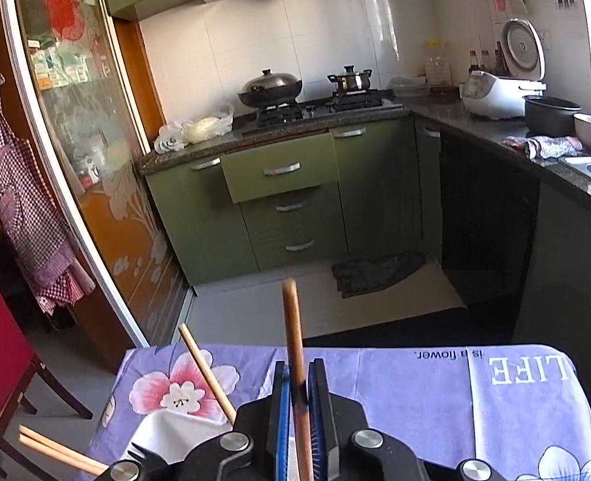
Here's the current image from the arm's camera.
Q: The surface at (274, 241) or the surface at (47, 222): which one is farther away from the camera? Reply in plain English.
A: The more distant is the surface at (274, 241).
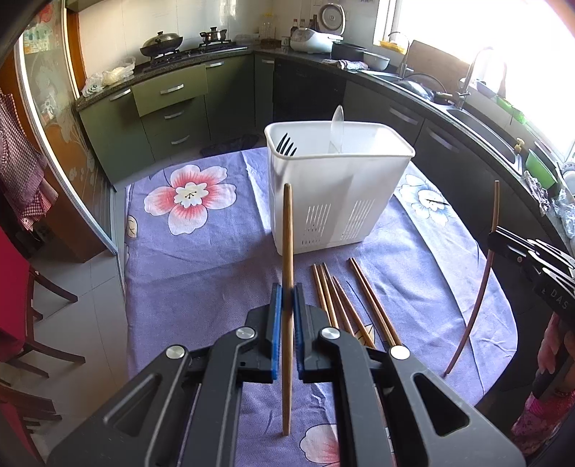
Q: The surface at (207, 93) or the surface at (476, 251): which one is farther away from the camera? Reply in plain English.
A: The more distant is the surface at (207, 93).
